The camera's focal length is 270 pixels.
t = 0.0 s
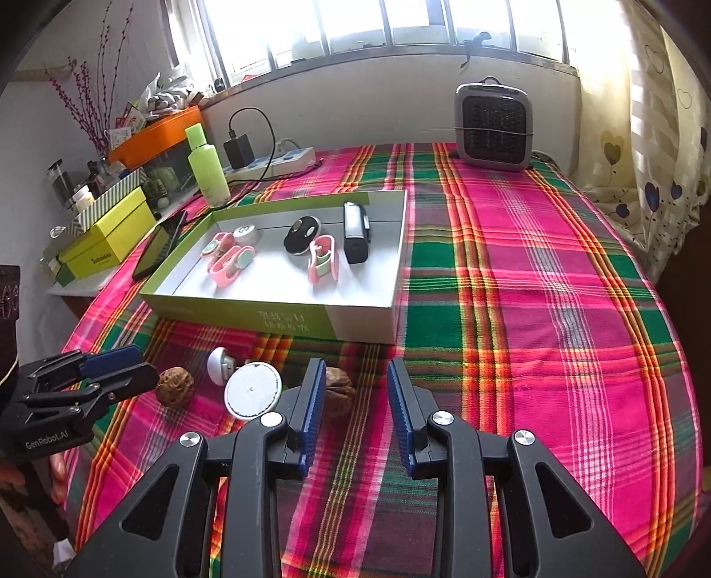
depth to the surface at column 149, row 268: 30.5 centimetres
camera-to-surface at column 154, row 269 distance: 30.7 centimetres
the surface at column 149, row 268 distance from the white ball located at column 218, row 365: 26.3 centimetres
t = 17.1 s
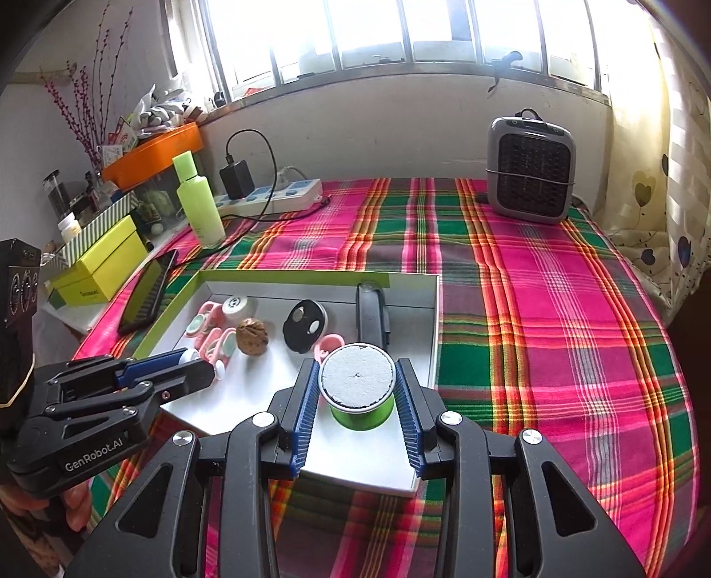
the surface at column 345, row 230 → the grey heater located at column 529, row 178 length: 24.2 centimetres
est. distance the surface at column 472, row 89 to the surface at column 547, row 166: 26.7 centimetres
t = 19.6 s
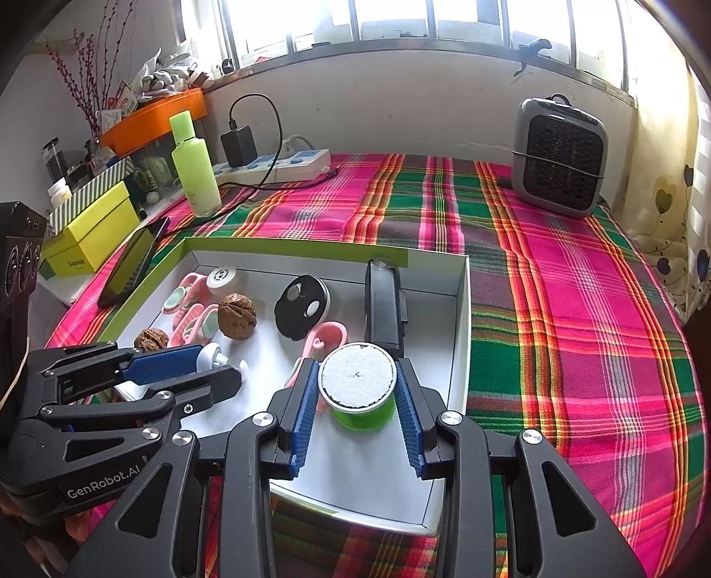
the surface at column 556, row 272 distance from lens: 18.4 centimetres
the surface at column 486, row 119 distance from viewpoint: 37.6 centimetres
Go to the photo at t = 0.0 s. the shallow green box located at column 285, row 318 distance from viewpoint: 17.3 centimetres
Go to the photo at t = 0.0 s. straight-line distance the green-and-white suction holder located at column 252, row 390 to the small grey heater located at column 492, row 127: 41.1 centimetres
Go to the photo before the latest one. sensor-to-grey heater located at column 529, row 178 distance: 25.3 centimetres
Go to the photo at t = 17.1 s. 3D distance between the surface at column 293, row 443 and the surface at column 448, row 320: 16.4 centimetres
